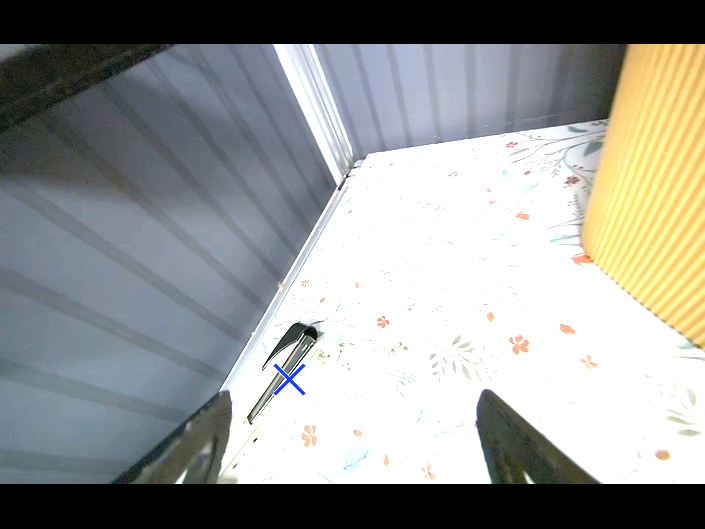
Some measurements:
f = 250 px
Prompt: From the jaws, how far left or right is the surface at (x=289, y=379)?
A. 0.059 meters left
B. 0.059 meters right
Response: A. 0.059 meters left

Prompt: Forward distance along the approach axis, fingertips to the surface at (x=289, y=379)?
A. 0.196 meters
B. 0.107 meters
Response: B. 0.107 meters

